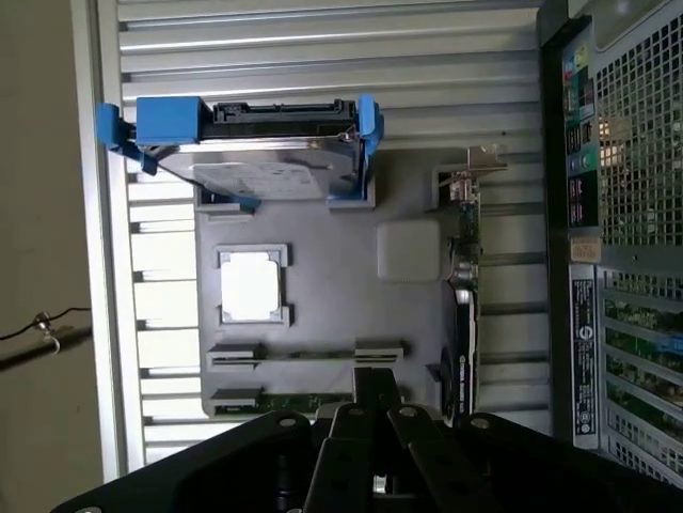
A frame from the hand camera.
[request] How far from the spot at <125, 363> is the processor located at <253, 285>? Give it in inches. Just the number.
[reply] 5.3
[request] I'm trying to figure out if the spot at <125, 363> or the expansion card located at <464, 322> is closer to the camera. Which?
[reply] expansion card located at <464, 322>
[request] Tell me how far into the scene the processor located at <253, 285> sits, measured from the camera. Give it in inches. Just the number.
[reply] 12.4
